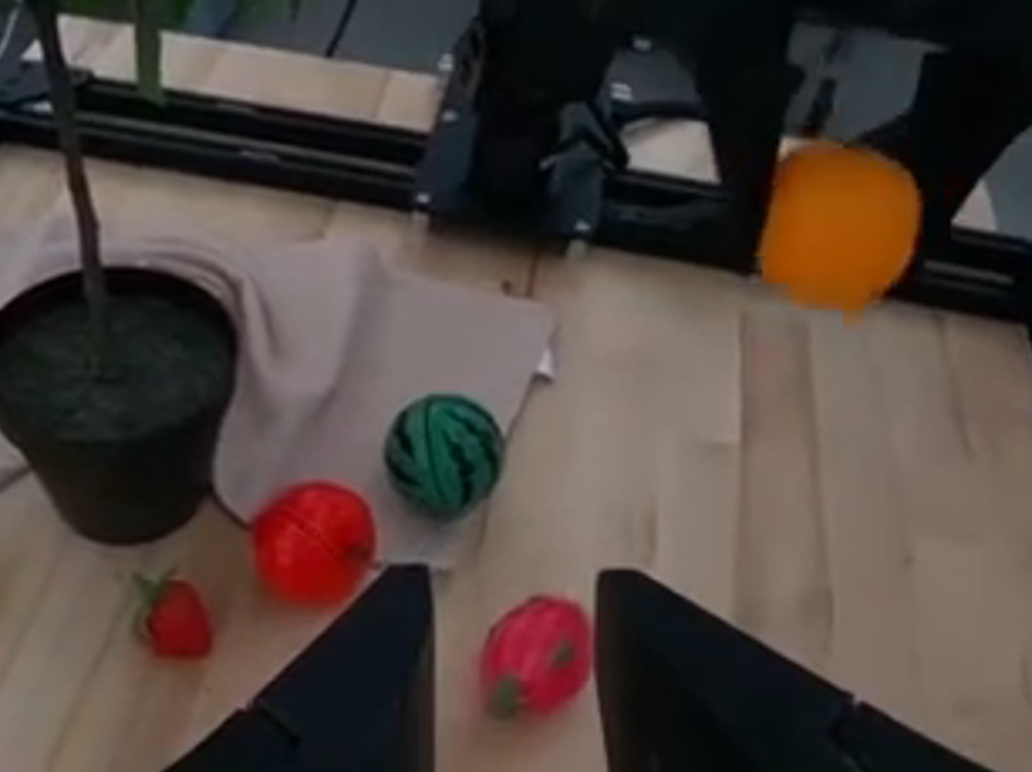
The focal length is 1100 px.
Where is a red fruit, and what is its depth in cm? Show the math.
Location: (534, 662)
Edges: (536, 598), (536, 713)
Size in pixels = 713 − 598 = 115 px
True size ≈ 5.0 cm
Distance = focal length × true size ÷ size in pixels = 1100 × 5.0 ÷ 115 = 47.8 cm
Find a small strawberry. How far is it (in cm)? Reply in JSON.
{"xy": [177, 632], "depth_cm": 50.2}
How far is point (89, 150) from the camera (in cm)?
76.8
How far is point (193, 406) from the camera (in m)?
0.497
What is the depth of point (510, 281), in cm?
71.7
